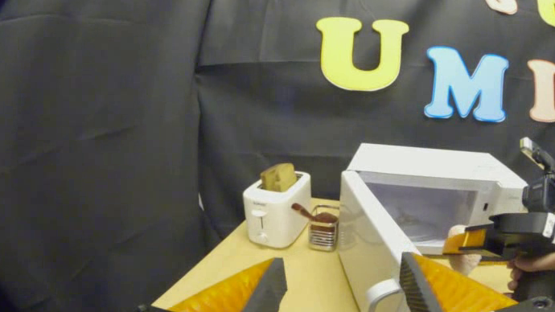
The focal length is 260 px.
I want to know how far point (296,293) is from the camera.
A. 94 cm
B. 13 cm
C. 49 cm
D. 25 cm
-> C. 49 cm
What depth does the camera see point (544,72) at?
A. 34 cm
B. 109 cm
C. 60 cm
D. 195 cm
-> C. 60 cm
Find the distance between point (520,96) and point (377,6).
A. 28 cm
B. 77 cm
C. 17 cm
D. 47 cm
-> B. 77 cm
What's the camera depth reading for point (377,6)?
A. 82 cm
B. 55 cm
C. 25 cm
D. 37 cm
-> A. 82 cm
